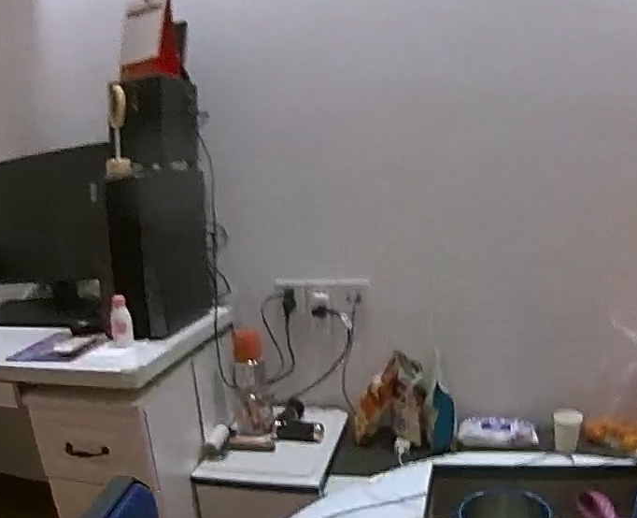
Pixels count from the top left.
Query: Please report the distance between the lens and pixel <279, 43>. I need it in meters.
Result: 1.409 meters
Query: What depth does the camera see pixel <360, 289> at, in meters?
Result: 1.447 meters
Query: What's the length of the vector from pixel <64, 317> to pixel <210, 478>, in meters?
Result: 0.564 meters
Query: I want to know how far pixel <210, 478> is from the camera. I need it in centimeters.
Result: 119.2 centimeters
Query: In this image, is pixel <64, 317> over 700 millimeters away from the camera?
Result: Yep
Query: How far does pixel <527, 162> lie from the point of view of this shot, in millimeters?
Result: 1314 millimeters
